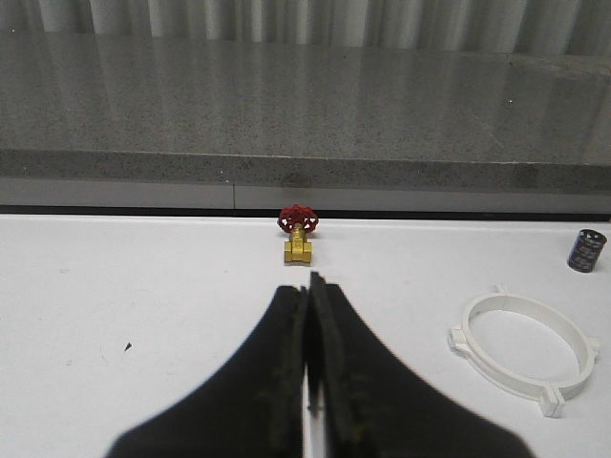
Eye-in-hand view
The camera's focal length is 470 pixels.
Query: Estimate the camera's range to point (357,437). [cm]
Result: ~6.2 centimetres.
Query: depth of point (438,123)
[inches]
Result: ~28.2 inches.
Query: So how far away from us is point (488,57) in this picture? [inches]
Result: ~41.8 inches.
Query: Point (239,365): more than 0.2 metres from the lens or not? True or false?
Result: False.
